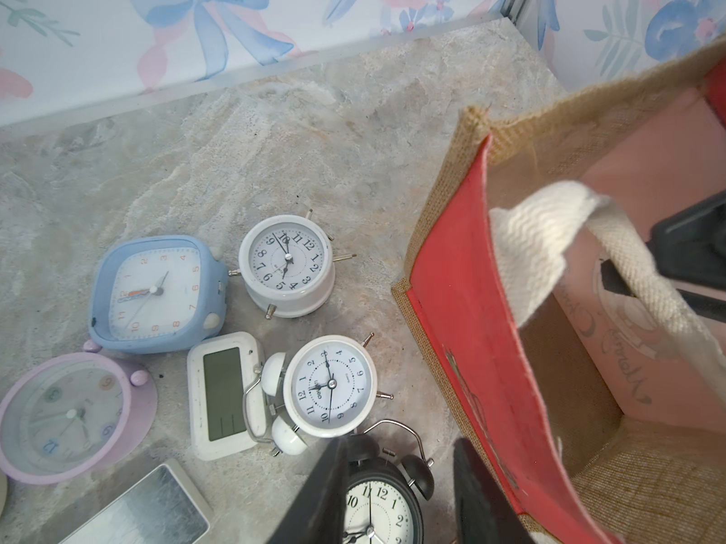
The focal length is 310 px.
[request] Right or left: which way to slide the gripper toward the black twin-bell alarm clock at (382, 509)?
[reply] left
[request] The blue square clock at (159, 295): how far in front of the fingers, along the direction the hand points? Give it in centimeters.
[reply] approximately 16.3 cm
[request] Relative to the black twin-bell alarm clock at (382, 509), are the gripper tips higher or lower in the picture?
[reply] higher
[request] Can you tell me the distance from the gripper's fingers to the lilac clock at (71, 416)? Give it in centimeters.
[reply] approximately 28.5 cm
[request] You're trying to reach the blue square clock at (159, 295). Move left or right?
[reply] left
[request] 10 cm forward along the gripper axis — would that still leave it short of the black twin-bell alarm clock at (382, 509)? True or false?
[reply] false
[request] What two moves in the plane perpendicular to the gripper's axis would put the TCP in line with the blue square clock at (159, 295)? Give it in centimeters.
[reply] 21.0 cm to the left and 4.2 cm down
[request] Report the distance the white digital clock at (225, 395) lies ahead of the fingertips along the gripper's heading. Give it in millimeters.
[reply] approximately 120 mm
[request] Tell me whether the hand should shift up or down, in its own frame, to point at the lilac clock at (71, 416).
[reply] down
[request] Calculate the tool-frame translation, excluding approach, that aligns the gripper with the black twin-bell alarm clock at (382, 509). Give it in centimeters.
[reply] 1.9 cm to the left and 17.5 cm down
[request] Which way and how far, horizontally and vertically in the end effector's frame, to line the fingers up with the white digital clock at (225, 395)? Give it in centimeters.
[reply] 14.9 cm to the left and 10.7 cm down
